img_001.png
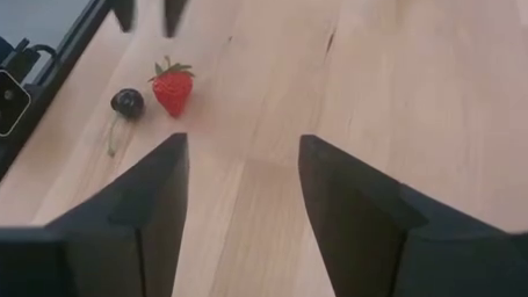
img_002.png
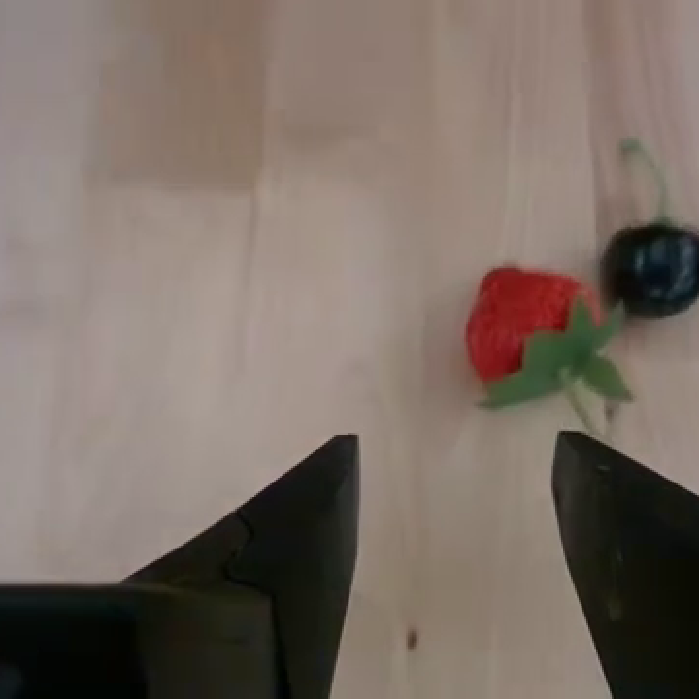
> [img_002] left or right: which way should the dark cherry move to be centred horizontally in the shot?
left
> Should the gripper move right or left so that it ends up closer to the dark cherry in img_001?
left
